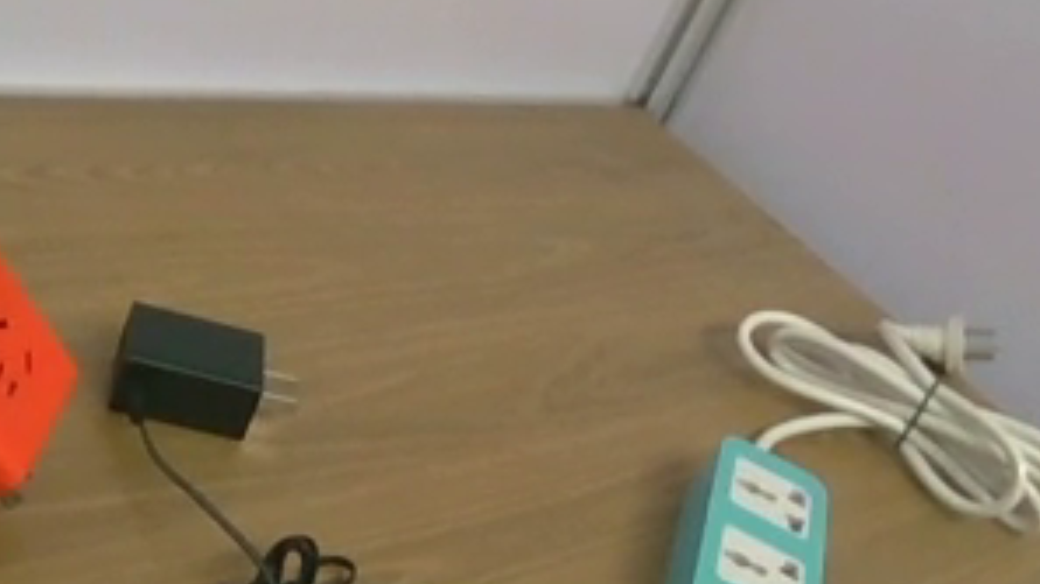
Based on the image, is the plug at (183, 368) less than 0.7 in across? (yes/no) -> no
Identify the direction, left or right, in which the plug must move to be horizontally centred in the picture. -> right
